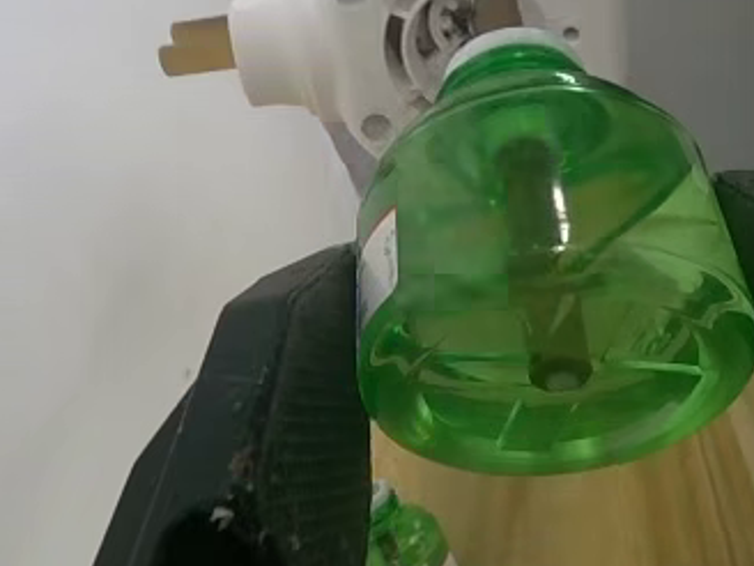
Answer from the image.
The breadth of the translucent green bottle at pixel [555, 304] is about 3.9 centimetres.
